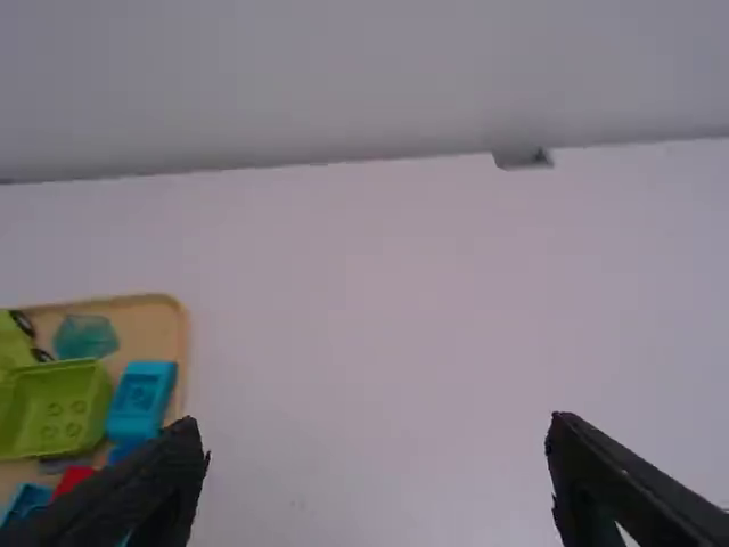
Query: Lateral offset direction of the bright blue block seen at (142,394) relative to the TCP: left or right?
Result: left
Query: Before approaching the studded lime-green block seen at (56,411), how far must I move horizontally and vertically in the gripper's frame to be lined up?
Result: left 225 millimeters and down 149 millimeters
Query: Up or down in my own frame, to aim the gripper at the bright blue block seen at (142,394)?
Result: down
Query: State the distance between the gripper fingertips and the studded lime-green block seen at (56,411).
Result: about 317 millimeters
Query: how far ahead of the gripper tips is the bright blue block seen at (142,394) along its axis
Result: about 183 millimeters
